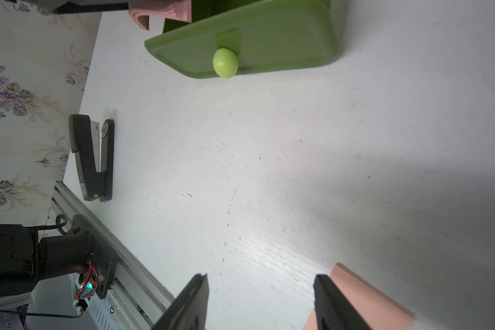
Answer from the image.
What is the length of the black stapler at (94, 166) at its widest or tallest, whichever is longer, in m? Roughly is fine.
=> 0.14 m
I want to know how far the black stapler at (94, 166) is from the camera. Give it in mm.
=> 345 mm
